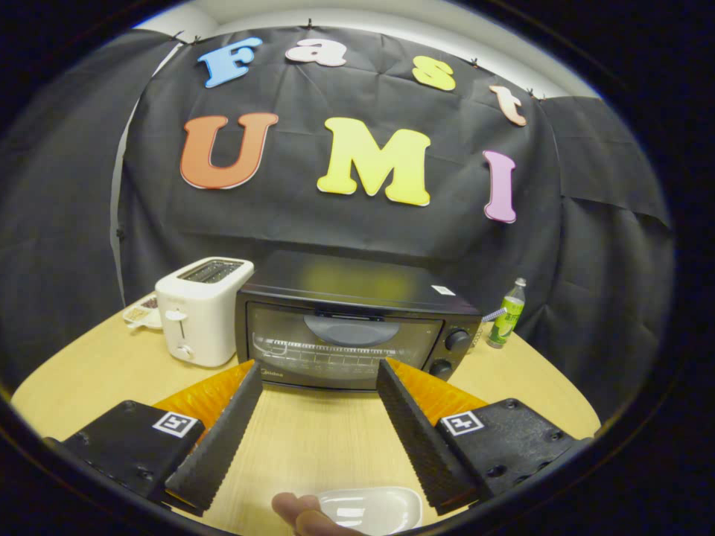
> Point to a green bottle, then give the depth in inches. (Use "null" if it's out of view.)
<510, 318>, 19.6 inches
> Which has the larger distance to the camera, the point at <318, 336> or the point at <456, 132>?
the point at <456, 132>
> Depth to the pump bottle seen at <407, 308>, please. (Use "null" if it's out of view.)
null
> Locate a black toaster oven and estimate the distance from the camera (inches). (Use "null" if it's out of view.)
<352, 324>, 10.1 inches
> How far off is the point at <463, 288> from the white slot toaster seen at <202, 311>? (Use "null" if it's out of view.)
I'd say 31.0 inches.
